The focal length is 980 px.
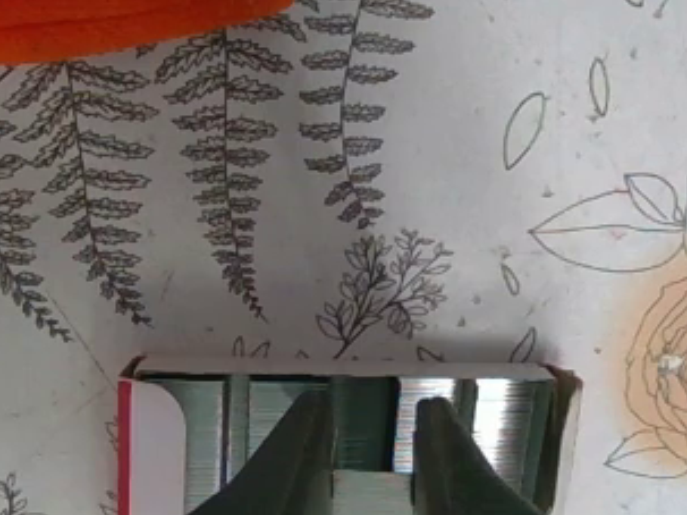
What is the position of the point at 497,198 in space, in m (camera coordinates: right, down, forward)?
(0.025, -0.009, 0.154)

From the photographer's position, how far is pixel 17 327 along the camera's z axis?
6.11 inches

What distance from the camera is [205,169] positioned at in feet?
0.490

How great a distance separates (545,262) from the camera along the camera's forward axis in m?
0.158

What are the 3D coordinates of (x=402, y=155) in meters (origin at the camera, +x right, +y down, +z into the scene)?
(0.009, -0.016, 0.151)

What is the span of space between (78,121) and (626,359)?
97 millimetres

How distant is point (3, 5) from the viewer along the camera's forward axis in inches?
5.17

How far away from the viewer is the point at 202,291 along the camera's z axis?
0.510 ft

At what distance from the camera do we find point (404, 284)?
0.517 ft

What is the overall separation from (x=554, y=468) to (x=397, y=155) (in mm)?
60

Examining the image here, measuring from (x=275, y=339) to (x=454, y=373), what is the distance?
30 millimetres

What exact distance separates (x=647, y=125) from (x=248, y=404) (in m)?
0.077

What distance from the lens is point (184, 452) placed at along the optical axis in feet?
0.509

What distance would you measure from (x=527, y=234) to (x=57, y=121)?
0.074 m

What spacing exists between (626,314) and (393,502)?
50 mm

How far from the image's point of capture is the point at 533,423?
161mm

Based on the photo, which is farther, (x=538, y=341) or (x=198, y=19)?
(x=538, y=341)

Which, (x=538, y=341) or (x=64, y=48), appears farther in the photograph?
(x=538, y=341)

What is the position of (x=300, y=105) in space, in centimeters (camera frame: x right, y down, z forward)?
(-0.6, -2.3, 14.8)

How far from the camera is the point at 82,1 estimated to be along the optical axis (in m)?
0.131
